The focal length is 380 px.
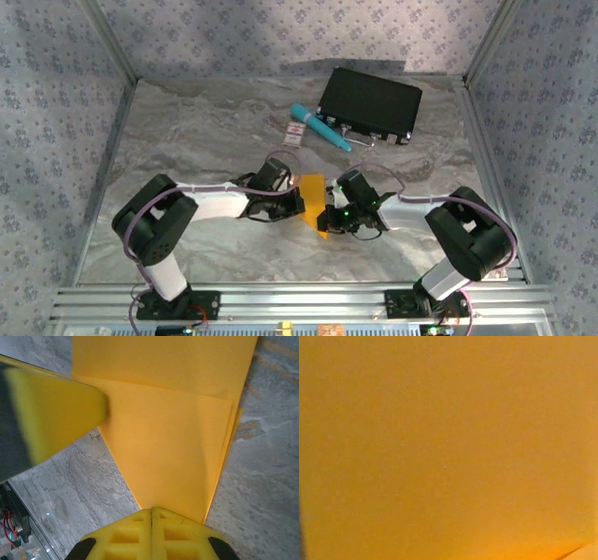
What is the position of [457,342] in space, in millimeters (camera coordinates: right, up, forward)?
(2, 19, 72)

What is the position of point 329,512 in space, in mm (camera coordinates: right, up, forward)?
(-20, -11, 65)

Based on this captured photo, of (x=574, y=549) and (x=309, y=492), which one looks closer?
(x=309, y=492)

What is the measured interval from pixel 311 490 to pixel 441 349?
0.03 m

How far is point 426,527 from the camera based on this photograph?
0.242 feet

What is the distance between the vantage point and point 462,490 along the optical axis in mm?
77

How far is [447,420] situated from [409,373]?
0.036 ft

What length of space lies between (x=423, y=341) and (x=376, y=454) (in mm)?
21

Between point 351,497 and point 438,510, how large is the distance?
1.7 cm

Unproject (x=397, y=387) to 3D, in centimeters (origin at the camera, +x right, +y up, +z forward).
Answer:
(-0.8, 1.0, 6.8)

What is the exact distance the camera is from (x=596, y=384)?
0.09 m

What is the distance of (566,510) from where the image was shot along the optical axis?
95mm

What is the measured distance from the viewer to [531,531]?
0.09 meters

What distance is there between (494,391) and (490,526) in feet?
0.09

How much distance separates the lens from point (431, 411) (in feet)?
0.23

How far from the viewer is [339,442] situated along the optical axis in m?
0.06

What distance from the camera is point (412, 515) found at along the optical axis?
0.07m

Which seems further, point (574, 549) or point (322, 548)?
point (574, 549)

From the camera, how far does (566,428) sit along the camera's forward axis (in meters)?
0.09
